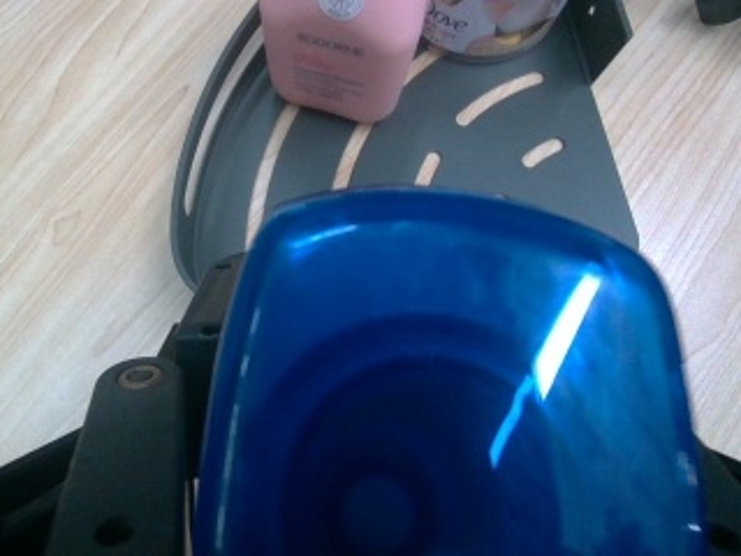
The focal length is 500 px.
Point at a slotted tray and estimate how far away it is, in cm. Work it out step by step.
Position in the image: (232, 191)
Opposite edges: (183, 149), (604, 135)
Apparent size = √((604 - 183)² + (149 - 135)²) = 421 px
Real size ≈ 21.7 cm
Depth = focal length · real size / apparent size = 500 · 21.7 / 421 = 25.8 cm
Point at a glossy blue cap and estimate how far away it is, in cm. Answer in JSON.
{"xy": [450, 418], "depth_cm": 6.5}
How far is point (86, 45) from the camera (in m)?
0.290
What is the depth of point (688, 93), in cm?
26.9
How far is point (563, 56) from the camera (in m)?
0.275
